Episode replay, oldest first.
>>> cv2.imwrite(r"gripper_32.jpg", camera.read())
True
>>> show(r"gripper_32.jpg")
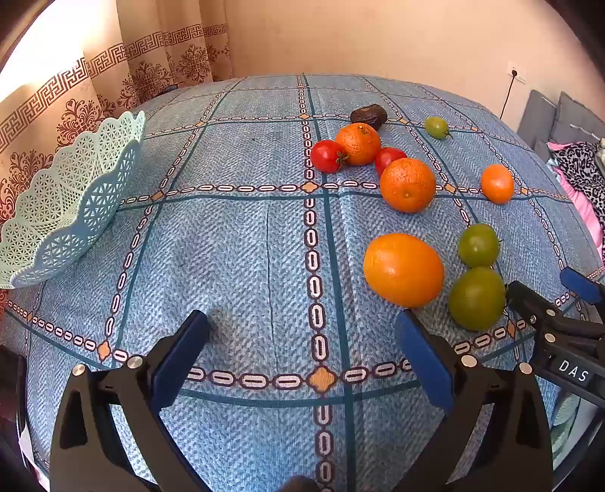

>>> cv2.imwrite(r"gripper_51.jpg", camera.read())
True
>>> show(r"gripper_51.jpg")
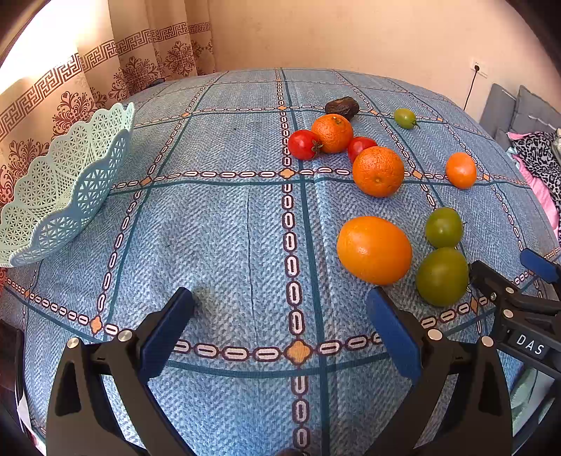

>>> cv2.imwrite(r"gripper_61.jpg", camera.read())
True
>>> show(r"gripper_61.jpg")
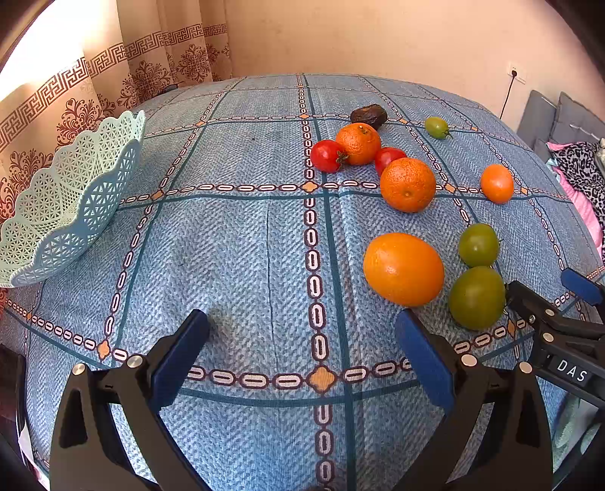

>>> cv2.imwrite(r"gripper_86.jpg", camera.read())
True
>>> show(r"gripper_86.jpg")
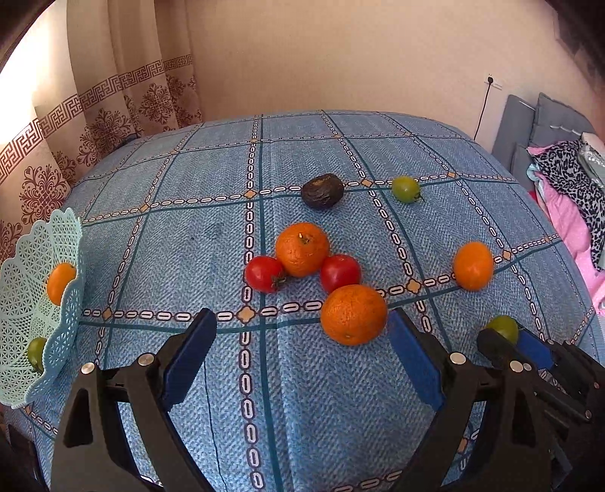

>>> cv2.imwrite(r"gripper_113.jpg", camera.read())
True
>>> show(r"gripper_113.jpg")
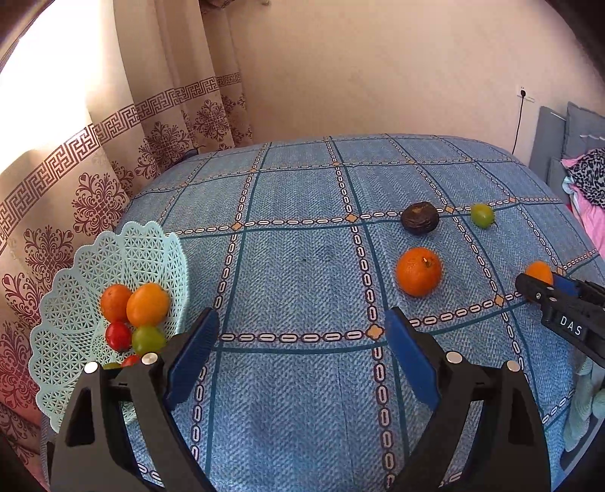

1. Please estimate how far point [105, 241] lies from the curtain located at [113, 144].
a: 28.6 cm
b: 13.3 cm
a
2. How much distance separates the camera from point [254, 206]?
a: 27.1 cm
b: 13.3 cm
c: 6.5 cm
a
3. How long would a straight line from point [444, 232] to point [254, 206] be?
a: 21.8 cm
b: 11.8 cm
a
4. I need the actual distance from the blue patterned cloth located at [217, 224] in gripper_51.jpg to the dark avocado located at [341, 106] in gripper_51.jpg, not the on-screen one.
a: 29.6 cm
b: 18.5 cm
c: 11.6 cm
b
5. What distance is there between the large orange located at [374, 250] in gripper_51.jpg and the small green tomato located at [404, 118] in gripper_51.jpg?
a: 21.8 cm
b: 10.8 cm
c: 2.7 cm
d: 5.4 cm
a
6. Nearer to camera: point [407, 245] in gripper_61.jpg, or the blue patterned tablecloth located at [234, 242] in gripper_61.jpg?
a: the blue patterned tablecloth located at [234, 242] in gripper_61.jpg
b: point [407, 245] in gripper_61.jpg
b
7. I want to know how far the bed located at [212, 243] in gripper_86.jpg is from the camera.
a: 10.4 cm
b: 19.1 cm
b
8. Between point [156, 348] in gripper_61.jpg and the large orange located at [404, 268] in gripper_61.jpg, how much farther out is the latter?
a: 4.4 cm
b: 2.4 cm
b
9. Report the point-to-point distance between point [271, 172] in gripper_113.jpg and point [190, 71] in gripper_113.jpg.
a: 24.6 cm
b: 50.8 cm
b
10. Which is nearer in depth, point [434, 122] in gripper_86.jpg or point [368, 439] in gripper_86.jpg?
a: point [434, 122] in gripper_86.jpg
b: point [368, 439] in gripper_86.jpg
b
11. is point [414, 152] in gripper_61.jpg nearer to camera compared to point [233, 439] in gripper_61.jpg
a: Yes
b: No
b
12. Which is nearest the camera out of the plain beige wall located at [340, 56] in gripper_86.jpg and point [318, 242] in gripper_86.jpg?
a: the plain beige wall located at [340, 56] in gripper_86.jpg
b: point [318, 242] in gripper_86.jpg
b
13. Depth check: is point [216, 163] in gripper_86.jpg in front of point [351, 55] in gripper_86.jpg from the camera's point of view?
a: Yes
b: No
a
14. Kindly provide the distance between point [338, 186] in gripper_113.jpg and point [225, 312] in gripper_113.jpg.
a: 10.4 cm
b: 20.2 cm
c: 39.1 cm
b
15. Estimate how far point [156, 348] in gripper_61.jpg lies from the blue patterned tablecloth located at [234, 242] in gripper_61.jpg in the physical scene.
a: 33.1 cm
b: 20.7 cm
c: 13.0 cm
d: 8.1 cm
d
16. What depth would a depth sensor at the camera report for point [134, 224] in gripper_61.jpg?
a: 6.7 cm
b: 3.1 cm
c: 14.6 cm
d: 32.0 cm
c
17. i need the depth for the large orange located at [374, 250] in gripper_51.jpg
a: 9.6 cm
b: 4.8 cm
a
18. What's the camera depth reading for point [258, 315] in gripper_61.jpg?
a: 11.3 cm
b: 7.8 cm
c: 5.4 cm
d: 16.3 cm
a
